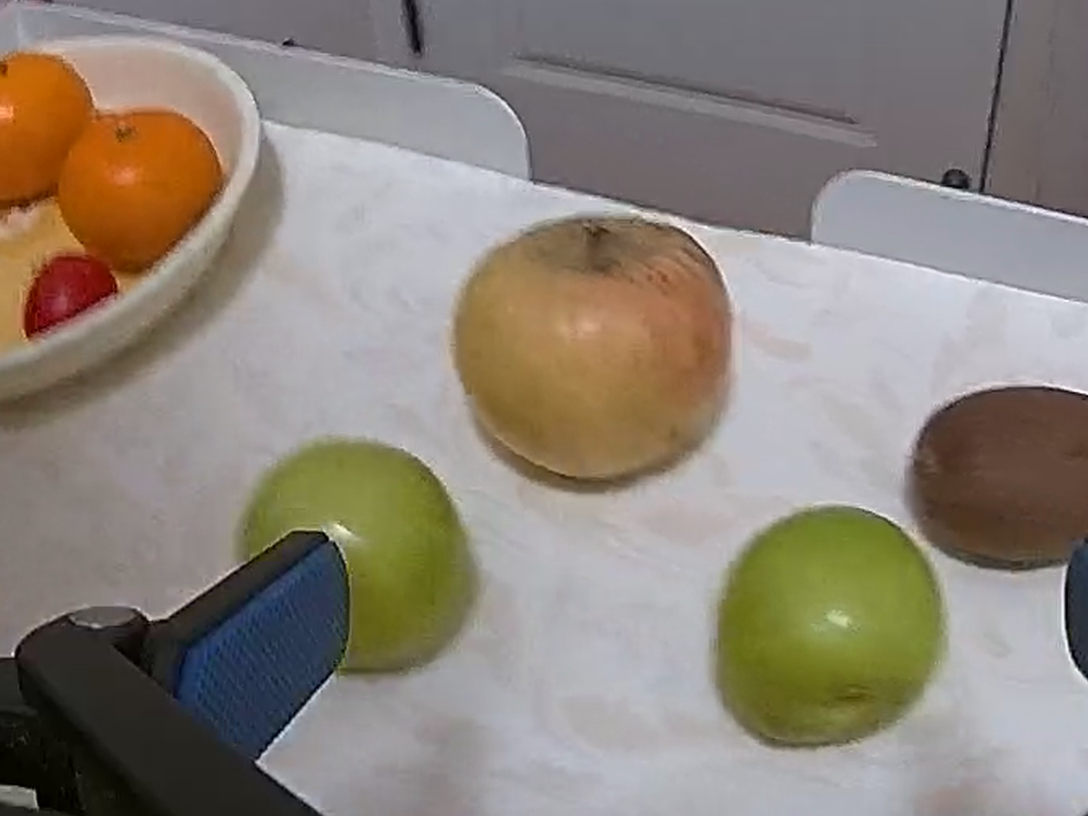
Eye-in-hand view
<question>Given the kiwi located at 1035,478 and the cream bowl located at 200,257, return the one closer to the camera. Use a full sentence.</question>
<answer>Of the two, the kiwi located at 1035,478 and the cream bowl located at 200,257, the one nearest the camera is the kiwi.</answer>
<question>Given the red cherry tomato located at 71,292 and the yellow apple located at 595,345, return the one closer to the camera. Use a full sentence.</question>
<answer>Of the two, the red cherry tomato located at 71,292 and the yellow apple located at 595,345, the one nearest the camera is the yellow apple.</answer>
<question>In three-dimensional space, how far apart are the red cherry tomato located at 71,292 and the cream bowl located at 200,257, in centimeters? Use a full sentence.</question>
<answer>The red cherry tomato located at 71,292 and the cream bowl located at 200,257 sit about 4.5 cm from each other.</answer>
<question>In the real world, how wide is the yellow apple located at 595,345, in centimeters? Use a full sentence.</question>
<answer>For the yellow apple located at 595,345, the width is 7.2 cm.</answer>
